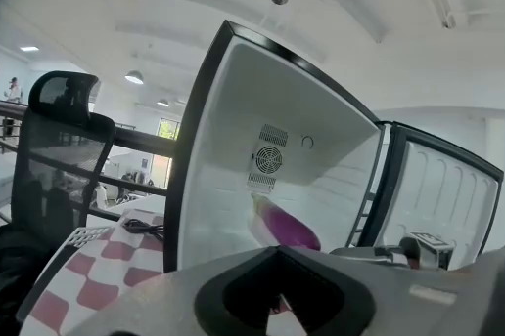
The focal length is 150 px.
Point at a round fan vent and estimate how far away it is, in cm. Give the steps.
Location: (267, 158)
Edges: (268, 147), (268, 174)
Span in pixels = 174 − 147 = 27 px
Actual span ≈ 8.3 cm
Distance from the camera = focal length × actual span ÷ span in pixels = 150 × 8.3 ÷ 27 = 46.1 cm
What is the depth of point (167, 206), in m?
0.172
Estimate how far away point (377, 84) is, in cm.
178.3
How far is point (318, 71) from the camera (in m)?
0.220
